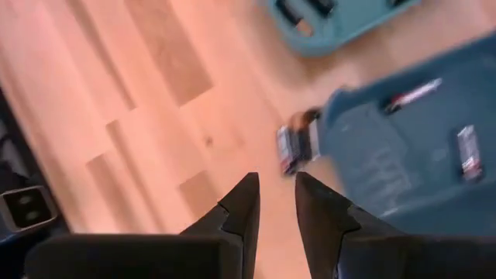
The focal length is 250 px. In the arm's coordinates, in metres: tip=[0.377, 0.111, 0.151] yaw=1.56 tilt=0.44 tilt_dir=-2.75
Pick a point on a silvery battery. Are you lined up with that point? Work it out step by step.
Silvery battery: at (473, 170)
Going straight down, the gripper lands at: (287, 166)
Offset right in the image ≈ 0.169 m
Offset up in the image ≈ -0.002 m
Image right, in the arm's axes = (cos(yaw), sin(yaw)) = (cos(1.56), sin(1.56)) = (0.011, 1.000)
Image up, in the arm's axes = (-sin(yaw), cos(yaw)) = (-1.000, 0.011)
Move = offset right × image right + offset up × image up = 0.169 × (0.011, 1.000) + (-0.002) × (-1.000, 0.011) = (0.004, 0.169) m
Goal = tip + move = (0.377, 0.111) + (0.004, 0.169) = (0.381, 0.280) m
Distance to move = √(0.004² + 0.169²) = 0.169 m
Lined up (within 0.02 m)? 0.169 ≥ 0.02, so no
